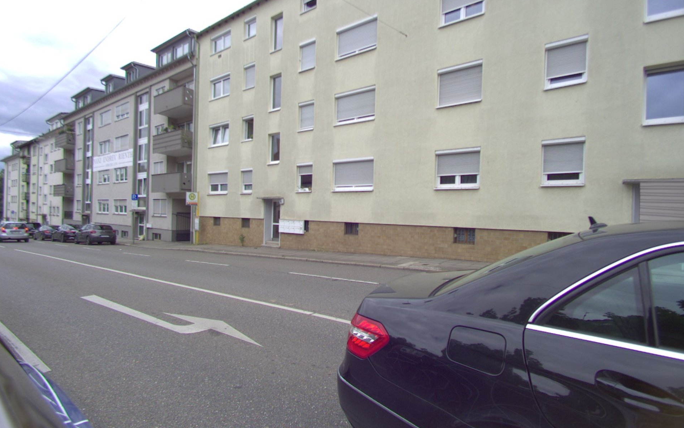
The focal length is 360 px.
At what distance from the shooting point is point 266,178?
62.4 feet

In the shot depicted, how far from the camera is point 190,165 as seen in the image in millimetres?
26466

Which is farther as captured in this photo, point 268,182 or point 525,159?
point 268,182

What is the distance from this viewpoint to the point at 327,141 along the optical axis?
1643cm

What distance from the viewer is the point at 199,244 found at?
2313cm

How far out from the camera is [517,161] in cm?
1152

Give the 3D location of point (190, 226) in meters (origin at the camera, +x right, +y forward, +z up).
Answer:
(-11.38, 26.74, -0.90)

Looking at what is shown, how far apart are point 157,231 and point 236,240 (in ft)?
33.1

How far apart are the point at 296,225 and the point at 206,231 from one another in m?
8.27

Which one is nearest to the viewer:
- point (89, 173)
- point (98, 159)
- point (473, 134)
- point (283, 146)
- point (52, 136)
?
point (473, 134)

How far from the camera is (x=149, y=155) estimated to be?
1098 inches

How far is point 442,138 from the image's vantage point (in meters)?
13.1

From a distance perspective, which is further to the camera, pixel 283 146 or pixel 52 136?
pixel 52 136

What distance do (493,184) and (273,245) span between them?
11.3m

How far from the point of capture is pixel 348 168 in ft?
51.9

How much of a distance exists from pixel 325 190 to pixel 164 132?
14.7m

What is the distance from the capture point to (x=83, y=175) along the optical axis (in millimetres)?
37317

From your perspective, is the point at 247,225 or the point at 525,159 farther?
the point at 247,225

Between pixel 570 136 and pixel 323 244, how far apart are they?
10.2m

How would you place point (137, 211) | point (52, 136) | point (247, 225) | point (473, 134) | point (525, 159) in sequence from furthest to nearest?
point (52, 136) > point (137, 211) > point (247, 225) > point (473, 134) > point (525, 159)

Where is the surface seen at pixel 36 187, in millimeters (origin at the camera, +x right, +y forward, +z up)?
(-43107, 49690, 3577)

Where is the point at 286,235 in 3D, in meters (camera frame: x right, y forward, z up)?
(-2.84, 18.12, -1.05)

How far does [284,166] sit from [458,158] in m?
8.94
